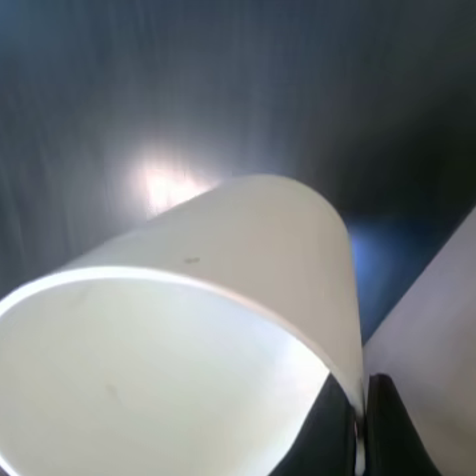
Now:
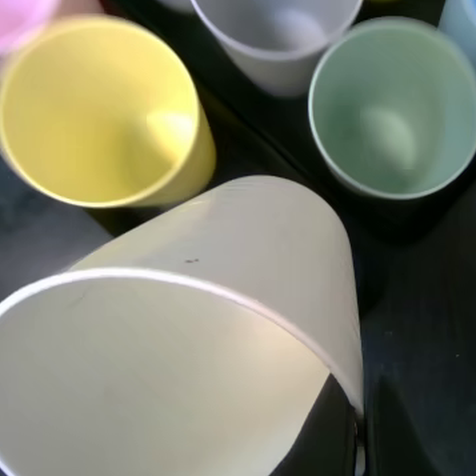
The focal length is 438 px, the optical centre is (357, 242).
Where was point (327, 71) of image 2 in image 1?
out of view
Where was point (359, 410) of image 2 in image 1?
on the gripper
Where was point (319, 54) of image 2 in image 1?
out of view
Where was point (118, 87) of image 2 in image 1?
out of view
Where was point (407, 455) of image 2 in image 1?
on the gripper
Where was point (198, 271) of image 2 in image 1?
on the gripper
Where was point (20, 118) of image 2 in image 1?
out of view
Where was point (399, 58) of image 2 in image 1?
out of view
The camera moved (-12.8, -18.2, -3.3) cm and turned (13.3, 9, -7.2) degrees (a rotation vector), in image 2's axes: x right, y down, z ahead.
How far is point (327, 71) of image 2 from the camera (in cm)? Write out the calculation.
Match in image 1: out of view, so can't triangulate
Estimated depth ≈ 18.5 cm
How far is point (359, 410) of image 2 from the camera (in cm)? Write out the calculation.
Match in image 1: it moves with the camera, so can't triangulate
Estimated depth ≈ 7.9 cm
